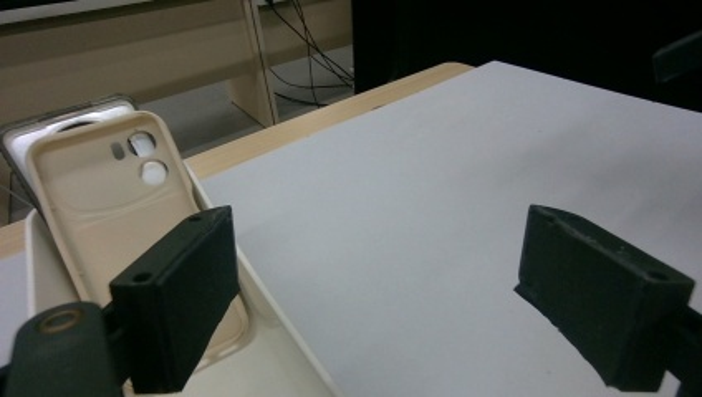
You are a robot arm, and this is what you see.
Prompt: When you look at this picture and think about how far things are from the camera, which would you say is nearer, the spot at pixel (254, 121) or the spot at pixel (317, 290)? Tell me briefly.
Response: Should be the spot at pixel (317, 290).

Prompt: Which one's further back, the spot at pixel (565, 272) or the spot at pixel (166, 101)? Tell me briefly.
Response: The spot at pixel (166, 101) is deeper.

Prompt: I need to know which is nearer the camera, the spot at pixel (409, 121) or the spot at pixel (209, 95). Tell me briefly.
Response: Going with the spot at pixel (409, 121).

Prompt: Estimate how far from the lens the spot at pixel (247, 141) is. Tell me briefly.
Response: 51.7 cm from the camera.

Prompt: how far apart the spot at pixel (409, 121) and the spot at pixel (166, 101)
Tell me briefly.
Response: Approximately 222.0 cm.

